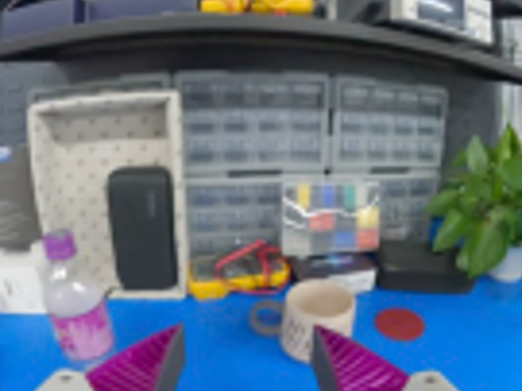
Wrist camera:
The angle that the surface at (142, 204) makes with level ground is 88 deg.
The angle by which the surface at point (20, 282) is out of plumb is 2 deg.
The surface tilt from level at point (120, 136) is 90 deg.
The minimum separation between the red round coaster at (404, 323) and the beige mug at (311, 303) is 7 centimetres.
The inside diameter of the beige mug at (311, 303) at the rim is 9 centimetres.
